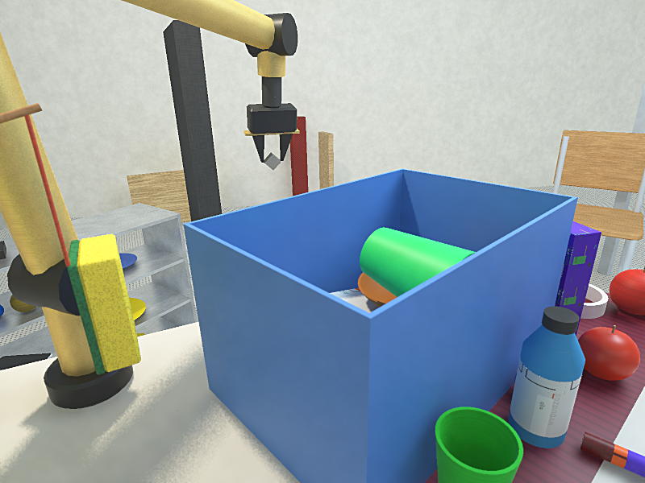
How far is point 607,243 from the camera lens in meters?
2.397

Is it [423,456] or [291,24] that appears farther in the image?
[291,24]

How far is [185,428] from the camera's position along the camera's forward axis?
0.457 metres

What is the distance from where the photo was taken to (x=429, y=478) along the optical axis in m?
0.391

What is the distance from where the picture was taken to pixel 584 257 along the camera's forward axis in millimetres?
529

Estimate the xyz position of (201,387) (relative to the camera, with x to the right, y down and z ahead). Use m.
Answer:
(-0.154, 0.186, 0.518)

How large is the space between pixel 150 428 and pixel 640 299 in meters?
0.702

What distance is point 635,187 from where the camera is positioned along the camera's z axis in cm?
207.4

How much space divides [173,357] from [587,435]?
507mm

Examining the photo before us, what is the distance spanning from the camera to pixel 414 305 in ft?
0.939

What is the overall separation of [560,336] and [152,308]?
1423mm

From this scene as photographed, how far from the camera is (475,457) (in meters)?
0.372

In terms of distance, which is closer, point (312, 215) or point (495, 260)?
point (495, 260)

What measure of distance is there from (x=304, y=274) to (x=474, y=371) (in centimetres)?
25.6

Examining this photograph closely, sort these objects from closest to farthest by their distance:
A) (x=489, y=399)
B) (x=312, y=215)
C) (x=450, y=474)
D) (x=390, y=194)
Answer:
1. (x=450, y=474)
2. (x=489, y=399)
3. (x=312, y=215)
4. (x=390, y=194)

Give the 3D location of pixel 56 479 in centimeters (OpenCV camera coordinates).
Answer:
(-26.3, 23.5, 40.1)

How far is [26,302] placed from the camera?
465 mm

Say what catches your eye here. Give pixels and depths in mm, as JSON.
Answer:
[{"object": "bottle", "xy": [547, 380], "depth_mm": 392}, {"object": "sponge", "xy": [103, 303], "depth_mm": 305}]
